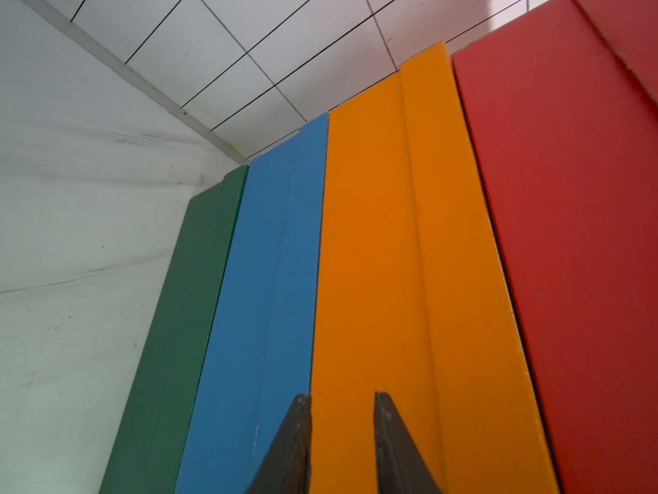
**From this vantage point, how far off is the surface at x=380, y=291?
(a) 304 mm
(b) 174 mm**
b

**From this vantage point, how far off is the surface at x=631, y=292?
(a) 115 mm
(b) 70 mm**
a

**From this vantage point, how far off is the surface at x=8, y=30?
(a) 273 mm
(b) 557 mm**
a

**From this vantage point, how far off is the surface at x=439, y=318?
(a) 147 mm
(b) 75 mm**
a

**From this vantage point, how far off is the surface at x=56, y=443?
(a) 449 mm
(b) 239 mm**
b

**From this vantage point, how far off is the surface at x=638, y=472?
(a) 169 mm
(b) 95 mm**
b

